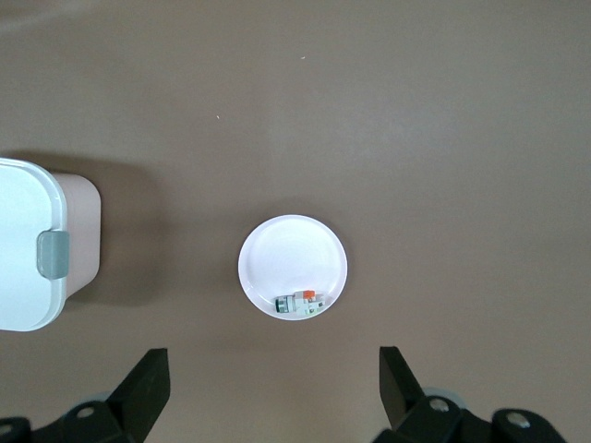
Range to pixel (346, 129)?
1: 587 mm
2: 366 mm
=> 1
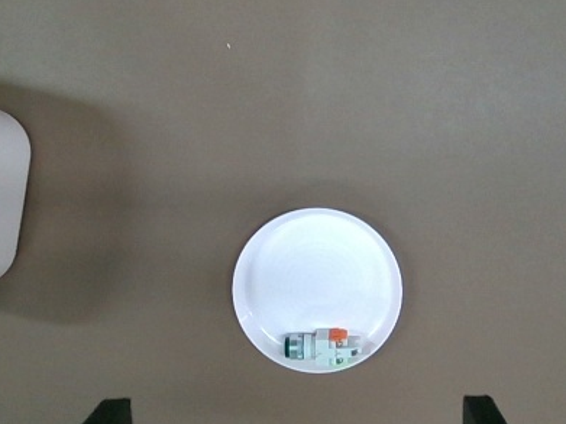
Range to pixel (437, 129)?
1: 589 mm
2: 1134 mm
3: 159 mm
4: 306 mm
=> 1
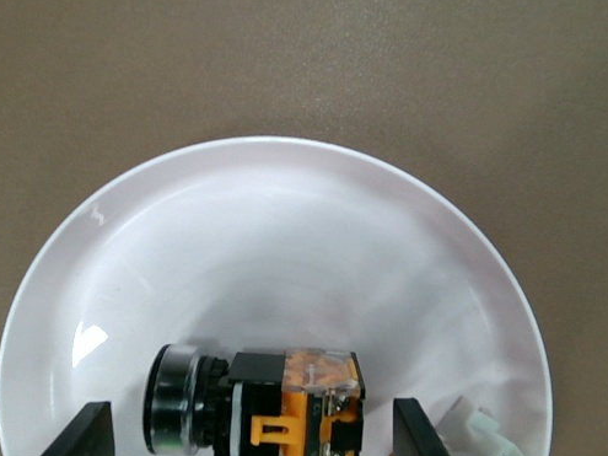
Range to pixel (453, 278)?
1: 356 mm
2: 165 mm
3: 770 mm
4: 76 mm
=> 2
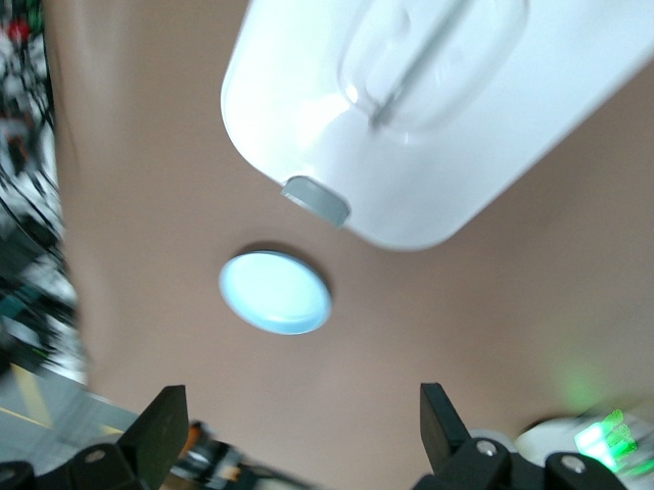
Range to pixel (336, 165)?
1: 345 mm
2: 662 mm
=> 1
